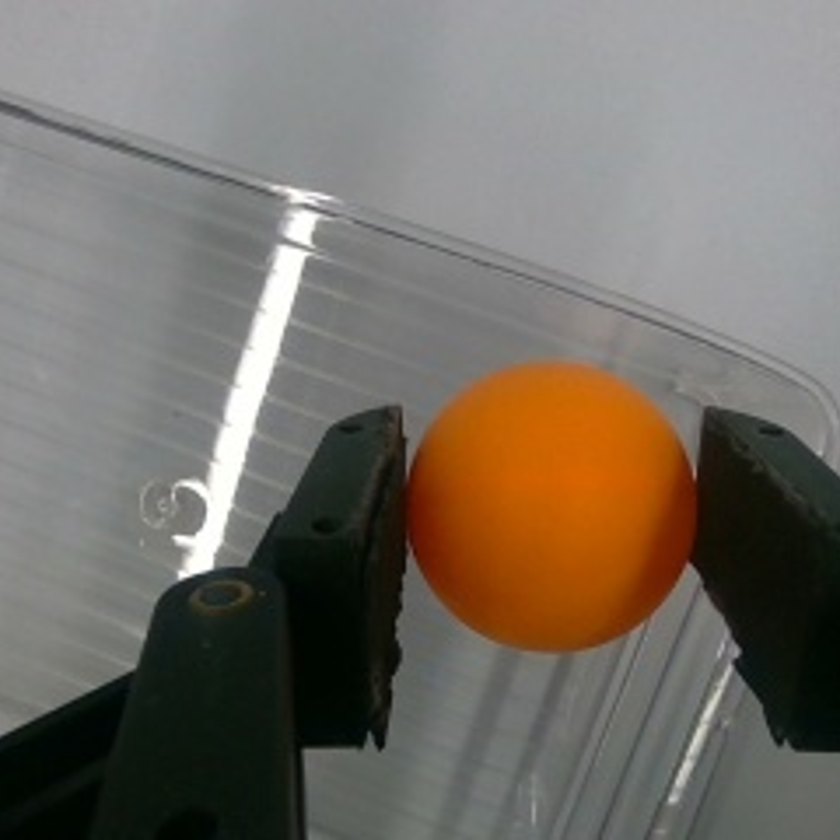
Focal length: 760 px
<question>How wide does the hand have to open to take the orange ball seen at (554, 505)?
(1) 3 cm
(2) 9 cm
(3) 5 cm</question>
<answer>(1) 3 cm</answer>
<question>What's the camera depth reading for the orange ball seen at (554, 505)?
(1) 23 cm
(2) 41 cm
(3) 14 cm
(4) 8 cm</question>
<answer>(4) 8 cm</answer>
